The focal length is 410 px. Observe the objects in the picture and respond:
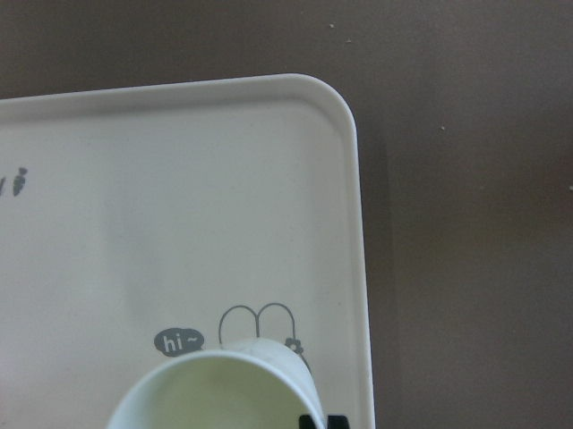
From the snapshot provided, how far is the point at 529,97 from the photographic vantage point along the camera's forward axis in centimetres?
21.8

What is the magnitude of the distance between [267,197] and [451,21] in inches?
5.43

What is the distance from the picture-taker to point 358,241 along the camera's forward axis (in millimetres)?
219

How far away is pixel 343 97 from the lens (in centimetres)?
22.7

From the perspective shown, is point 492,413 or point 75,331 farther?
point 75,331

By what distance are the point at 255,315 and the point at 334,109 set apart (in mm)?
119

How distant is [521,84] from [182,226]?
19.9 centimetres

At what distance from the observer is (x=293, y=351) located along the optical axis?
224mm

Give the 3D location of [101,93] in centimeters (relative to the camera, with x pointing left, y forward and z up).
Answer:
(10.5, 23.4, 6.8)

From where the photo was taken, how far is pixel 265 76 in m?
0.227

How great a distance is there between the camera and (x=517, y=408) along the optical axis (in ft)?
0.706

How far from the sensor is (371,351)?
8.76 inches

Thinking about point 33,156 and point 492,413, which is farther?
point 33,156

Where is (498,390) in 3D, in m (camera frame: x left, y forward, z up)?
(-0.110, 0.216, -0.093)

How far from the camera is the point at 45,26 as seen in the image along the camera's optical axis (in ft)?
0.802

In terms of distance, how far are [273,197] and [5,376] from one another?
188mm

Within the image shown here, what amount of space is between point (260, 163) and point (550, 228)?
0.514 feet

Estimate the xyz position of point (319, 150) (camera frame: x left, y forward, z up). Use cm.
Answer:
(-1.7, 22.6, 3.4)

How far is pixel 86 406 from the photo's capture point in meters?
0.234

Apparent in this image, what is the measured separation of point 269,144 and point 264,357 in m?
0.113
